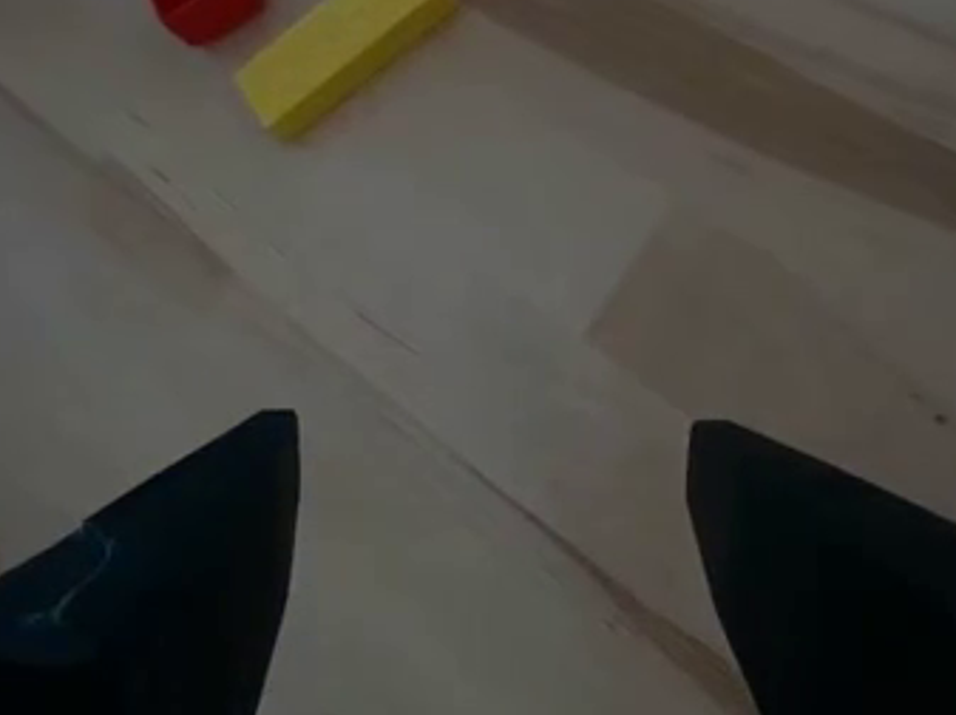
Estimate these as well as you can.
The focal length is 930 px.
Hey, if I want the gripper to keep clear of the yellow bar @ (392, 1), should it head down or up in the picture?
Answer: down
Tell me: which way should the gripper move sideways to avoid the yellow bar @ (392, 1), left or right?
Answer: right
